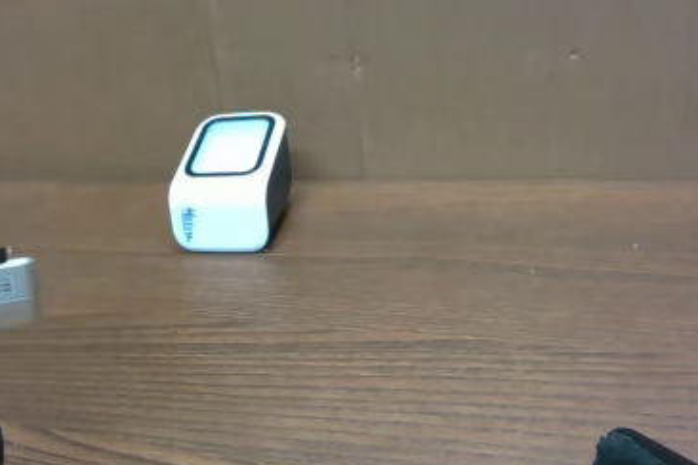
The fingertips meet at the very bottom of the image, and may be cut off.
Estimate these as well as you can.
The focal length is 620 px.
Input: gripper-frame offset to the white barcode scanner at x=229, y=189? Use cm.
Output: Measured from the fingertips in the gripper's frame, the white barcode scanner at x=229, y=189 lies 5.7 cm to the left, 11.1 cm down and 41.6 cm forward.
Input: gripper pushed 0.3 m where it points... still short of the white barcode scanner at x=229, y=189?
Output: Yes.
